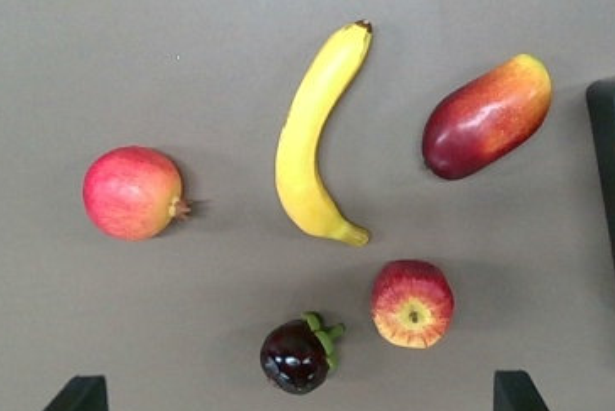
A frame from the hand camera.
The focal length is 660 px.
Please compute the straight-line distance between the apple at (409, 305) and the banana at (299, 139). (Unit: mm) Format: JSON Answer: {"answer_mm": 158}
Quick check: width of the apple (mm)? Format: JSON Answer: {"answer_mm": 66}
